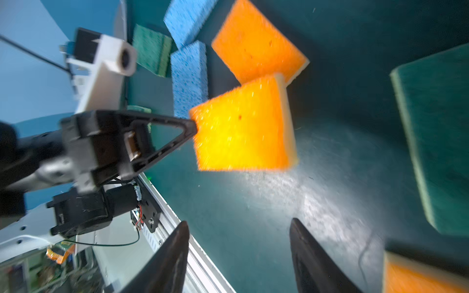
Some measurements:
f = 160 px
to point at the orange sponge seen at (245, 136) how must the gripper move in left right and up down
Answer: right by 8 millimetres, up by 21 millimetres
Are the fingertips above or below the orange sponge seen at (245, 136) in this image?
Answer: below
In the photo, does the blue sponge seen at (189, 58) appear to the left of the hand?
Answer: yes
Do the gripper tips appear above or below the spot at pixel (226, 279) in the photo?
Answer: above
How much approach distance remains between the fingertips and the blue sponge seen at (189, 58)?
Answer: 236 millimetres
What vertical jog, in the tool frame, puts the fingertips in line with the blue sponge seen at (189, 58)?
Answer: up by 76 millimetres
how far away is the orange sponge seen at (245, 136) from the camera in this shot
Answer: 151 millimetres
